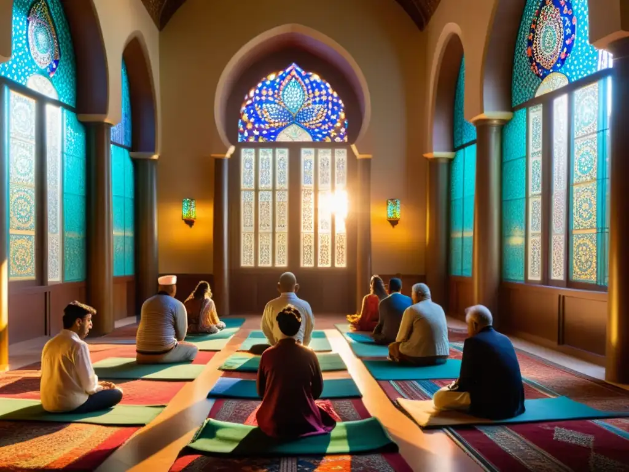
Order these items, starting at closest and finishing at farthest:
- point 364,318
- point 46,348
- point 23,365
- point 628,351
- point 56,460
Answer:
1. point 56,460
2. point 46,348
3. point 628,351
4. point 23,365
5. point 364,318

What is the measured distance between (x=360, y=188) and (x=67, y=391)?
6585mm

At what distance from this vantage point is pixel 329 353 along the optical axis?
6.00 meters

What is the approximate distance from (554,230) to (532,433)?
3488 millimetres

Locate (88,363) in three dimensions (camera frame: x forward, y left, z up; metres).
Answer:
(3.66, 1.56, -0.88)

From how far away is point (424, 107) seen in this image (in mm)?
9445

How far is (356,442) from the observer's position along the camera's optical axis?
10.5 ft

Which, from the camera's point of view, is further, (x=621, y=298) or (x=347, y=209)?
(x=347, y=209)

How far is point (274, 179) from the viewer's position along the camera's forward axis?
384 inches

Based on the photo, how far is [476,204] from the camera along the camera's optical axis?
7.25 metres

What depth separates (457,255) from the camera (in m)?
8.84

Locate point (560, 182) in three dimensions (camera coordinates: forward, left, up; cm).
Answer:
(612, -284, 62)

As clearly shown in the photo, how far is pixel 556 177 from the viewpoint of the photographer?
244 inches

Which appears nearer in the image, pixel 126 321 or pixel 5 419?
pixel 5 419

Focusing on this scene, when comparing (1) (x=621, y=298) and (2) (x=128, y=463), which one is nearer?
(2) (x=128, y=463)

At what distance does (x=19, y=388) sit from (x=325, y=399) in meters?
2.59

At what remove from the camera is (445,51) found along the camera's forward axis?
8.59m

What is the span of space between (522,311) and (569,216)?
148cm

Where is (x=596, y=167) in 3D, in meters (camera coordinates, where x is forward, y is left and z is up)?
(5.49, -2.92, 0.71)

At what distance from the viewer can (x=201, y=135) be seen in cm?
941

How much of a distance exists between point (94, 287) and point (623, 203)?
6354 millimetres

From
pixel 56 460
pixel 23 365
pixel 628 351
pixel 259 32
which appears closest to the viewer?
pixel 56 460

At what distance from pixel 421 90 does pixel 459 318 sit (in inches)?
159
